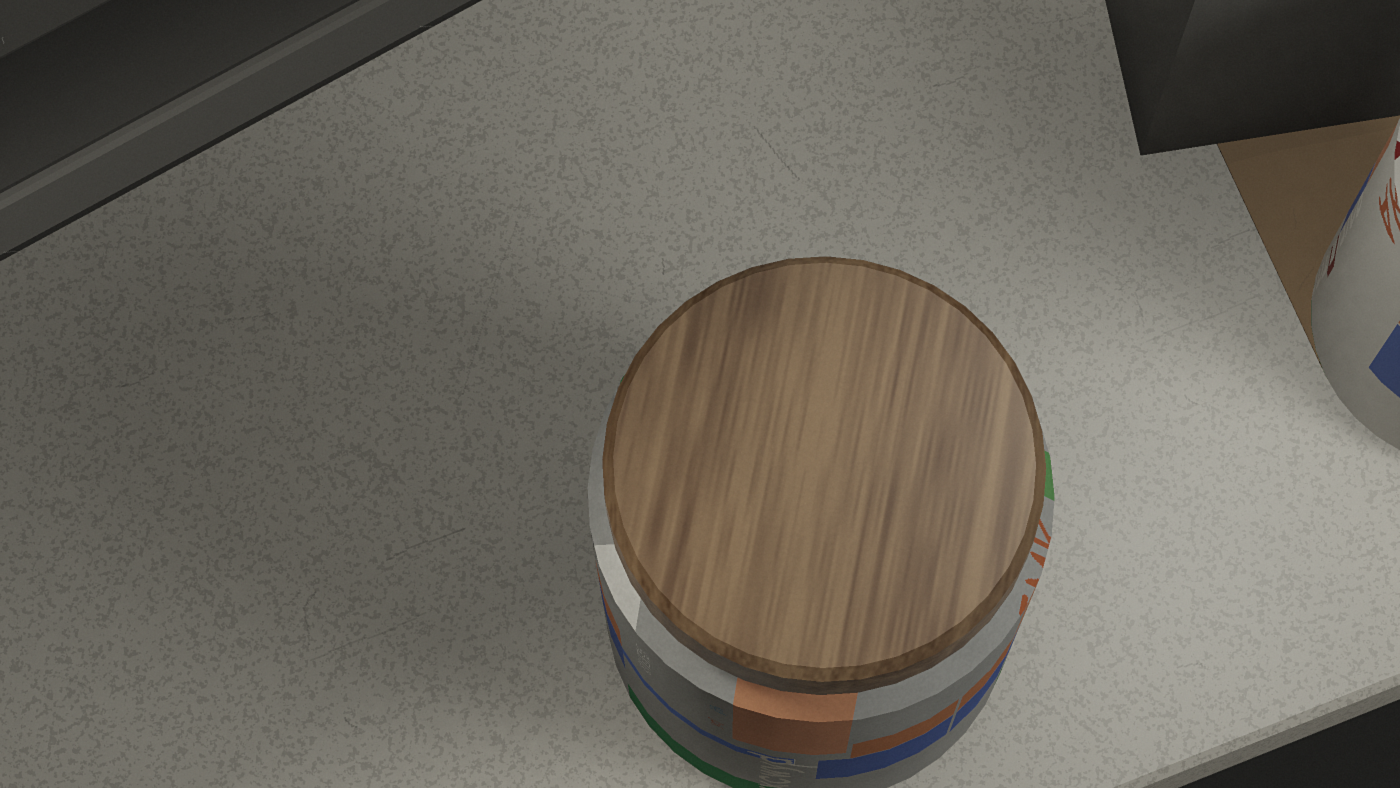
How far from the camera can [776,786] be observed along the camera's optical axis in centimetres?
57.9

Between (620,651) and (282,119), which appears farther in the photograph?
(282,119)

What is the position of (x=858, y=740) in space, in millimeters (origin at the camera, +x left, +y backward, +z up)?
(-29, -533, -64)

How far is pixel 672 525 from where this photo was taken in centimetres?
50.5

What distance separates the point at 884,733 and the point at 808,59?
18.3 cm

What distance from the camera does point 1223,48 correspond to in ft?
1.945

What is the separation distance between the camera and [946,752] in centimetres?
60.2

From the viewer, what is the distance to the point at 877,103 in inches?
25.50

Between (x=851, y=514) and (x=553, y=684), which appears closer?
(x=851, y=514)

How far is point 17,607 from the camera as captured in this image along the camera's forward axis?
0.613m

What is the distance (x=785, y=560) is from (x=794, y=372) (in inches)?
1.37

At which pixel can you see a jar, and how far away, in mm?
(817, 523), 505 mm

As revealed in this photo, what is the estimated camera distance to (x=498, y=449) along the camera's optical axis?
623 mm

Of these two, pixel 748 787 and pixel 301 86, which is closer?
pixel 301 86

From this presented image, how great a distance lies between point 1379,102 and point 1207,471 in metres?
0.092

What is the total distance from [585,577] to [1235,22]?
0.585 feet

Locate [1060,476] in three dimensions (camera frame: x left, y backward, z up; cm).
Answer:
(-7.8, -62.0, -1.8)

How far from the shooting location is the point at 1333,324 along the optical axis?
1.982ft
